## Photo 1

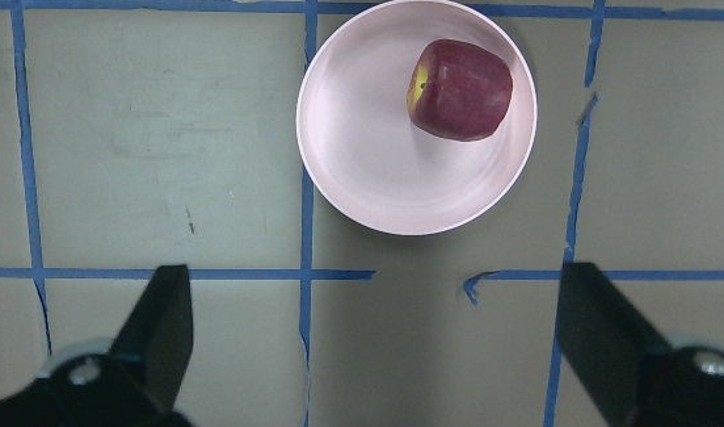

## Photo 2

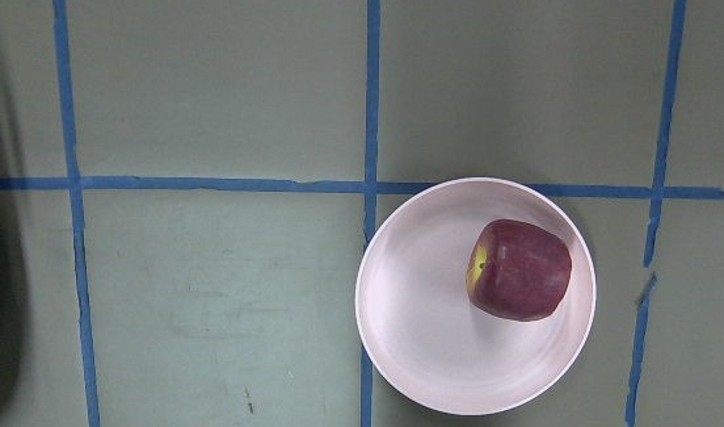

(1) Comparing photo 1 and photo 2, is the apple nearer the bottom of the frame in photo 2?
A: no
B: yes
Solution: B
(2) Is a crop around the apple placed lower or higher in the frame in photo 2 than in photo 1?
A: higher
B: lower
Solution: B
